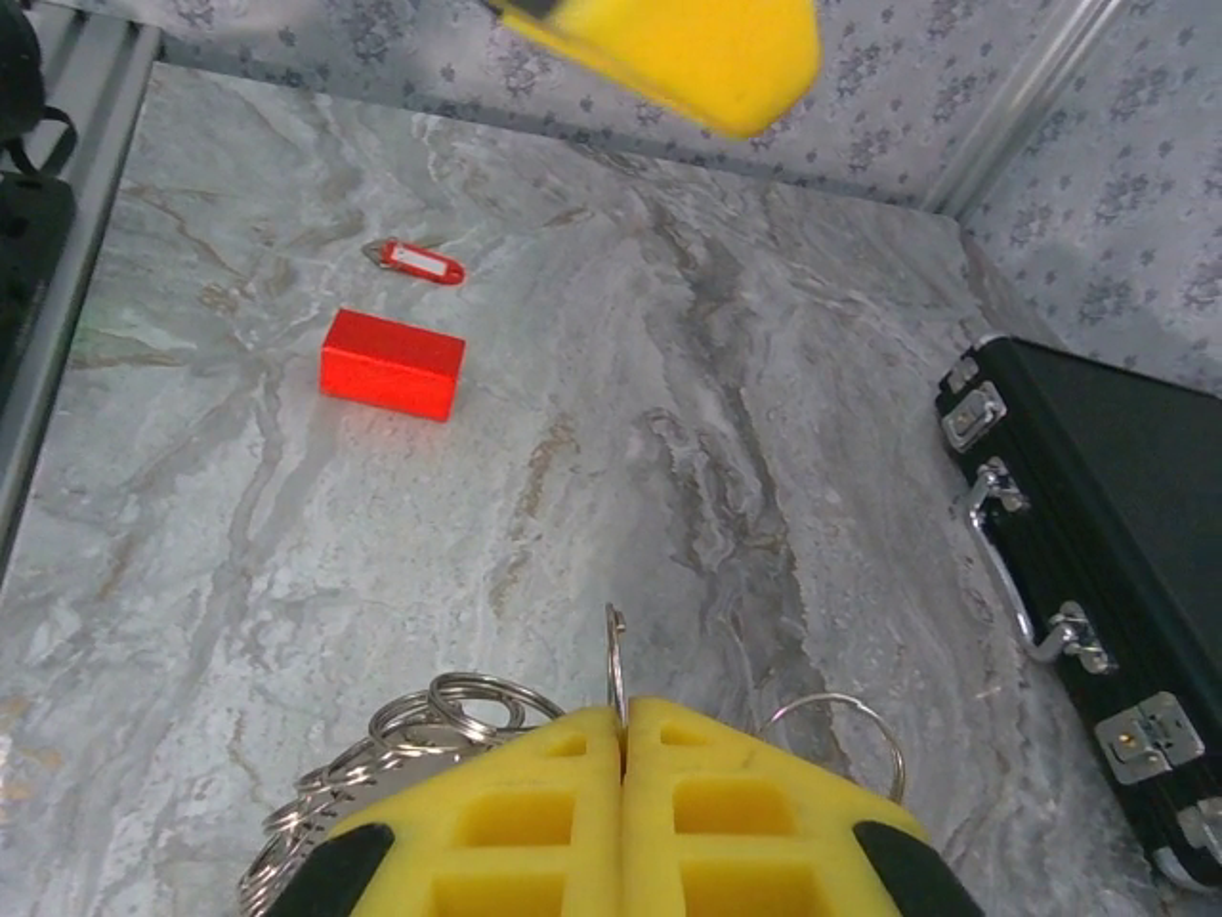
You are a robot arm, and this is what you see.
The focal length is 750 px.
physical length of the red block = 6.0 cm
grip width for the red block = 3.9 cm
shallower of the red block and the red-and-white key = the red block
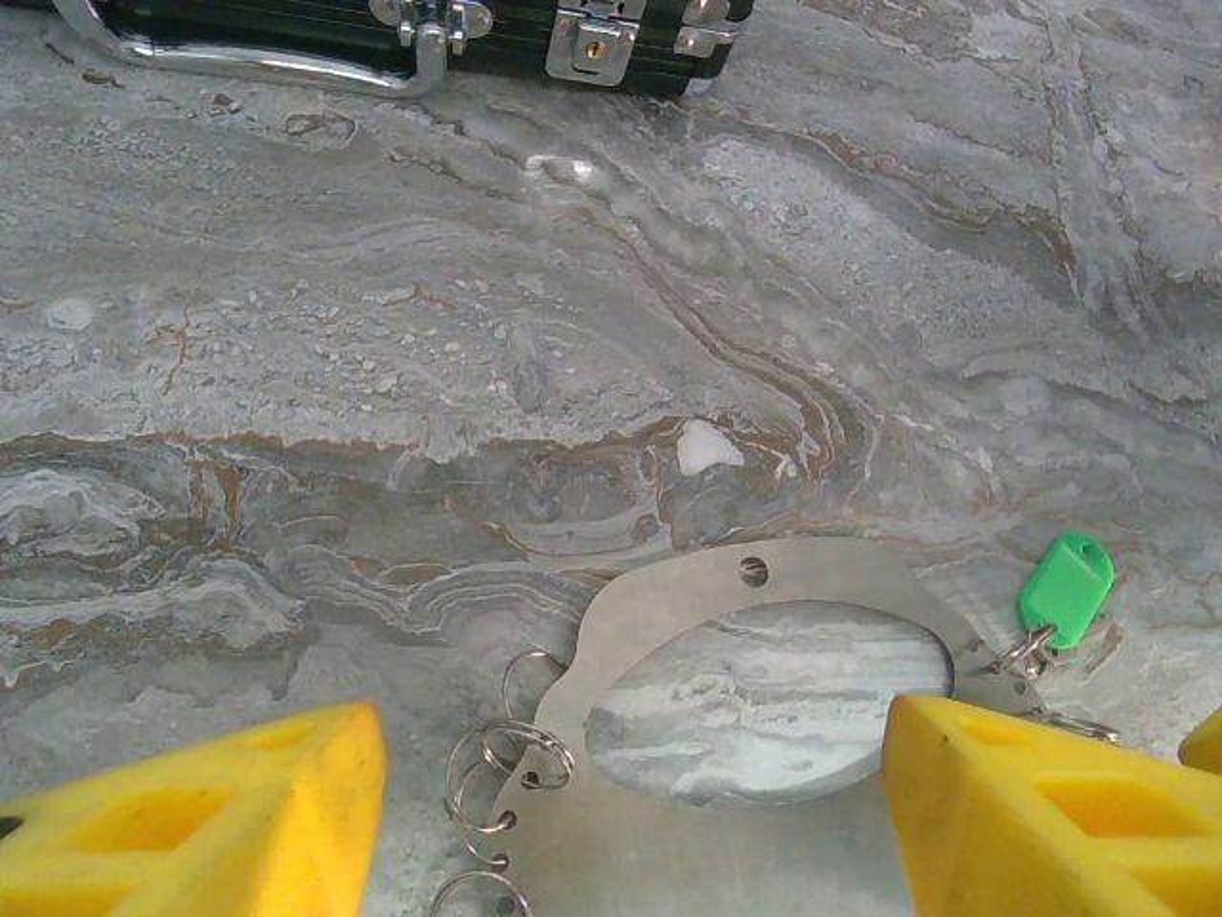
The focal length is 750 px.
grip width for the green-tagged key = 2.4 cm
